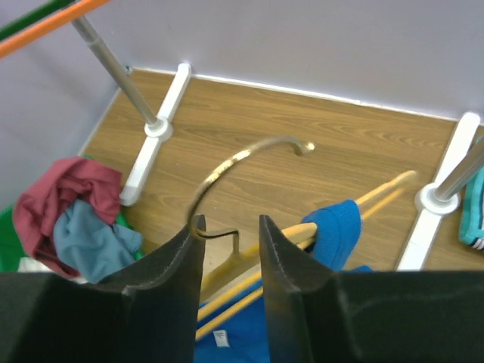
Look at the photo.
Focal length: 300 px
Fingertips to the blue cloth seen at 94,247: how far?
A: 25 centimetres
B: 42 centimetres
B: 42 centimetres
